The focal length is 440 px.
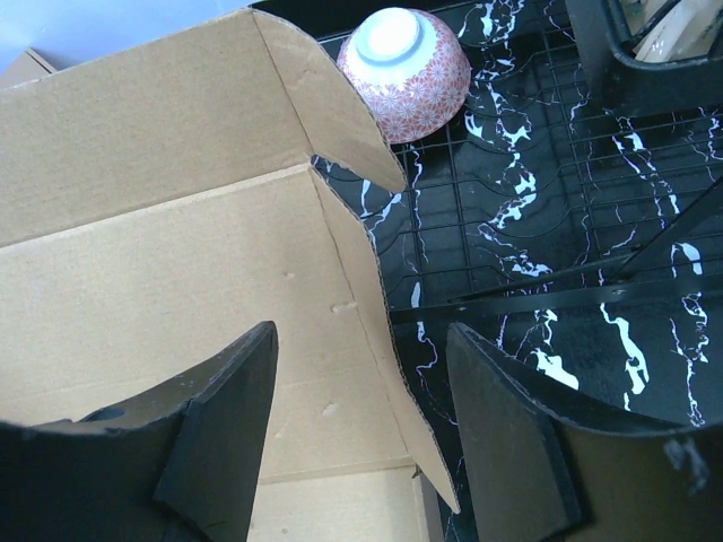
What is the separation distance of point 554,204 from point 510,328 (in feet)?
0.342

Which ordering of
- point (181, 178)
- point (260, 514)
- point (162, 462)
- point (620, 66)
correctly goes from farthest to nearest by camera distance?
1. point (260, 514)
2. point (181, 178)
3. point (620, 66)
4. point (162, 462)

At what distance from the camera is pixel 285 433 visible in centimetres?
25.4

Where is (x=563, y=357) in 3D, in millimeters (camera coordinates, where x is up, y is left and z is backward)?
(-58, -140, -312)

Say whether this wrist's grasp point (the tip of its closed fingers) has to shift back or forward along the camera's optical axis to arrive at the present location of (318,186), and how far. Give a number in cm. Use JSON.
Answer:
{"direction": "forward", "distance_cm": 2.5}

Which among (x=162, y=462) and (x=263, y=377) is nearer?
(x=162, y=462)

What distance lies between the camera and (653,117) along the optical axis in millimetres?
346

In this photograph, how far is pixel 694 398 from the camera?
11.28 inches

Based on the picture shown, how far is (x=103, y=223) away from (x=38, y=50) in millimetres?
412

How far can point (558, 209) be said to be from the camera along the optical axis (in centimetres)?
34.3

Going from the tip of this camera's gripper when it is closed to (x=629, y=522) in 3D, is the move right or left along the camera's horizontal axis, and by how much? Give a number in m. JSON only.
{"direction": "right", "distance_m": 0.034}

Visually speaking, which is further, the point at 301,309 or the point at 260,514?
the point at 260,514

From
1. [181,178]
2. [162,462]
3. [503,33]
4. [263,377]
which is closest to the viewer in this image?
[162,462]

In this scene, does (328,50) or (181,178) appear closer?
(181,178)

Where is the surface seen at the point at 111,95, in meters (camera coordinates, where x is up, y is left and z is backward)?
(0.060, 0.085, -0.145)

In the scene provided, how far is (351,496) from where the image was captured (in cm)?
31.7

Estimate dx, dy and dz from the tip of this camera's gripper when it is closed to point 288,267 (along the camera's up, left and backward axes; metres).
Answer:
(0.023, 0.033, -0.049)

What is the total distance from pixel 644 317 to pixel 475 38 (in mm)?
285

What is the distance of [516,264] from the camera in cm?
33.8

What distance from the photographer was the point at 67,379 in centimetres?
23.9

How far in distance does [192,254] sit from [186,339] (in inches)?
1.97

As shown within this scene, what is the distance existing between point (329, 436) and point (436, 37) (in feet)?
0.958

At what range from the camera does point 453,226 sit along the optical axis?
35.9 cm

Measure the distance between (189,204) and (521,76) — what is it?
0.324 m

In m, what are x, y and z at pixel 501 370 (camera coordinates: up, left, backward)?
(-0.021, -0.030, -0.099)

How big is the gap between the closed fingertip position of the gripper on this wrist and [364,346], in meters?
0.073

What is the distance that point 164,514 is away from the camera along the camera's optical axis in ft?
0.220
